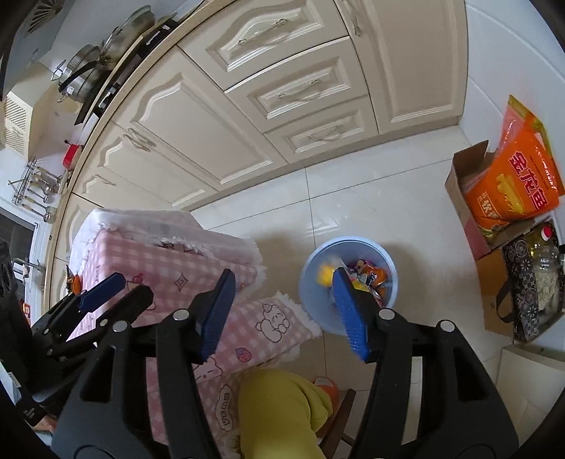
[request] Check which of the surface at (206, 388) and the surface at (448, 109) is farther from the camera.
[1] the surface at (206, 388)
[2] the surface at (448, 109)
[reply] 2
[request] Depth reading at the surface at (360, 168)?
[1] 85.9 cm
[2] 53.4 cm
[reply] 1
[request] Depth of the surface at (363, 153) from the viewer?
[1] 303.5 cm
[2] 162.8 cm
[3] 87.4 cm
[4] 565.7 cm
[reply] 3
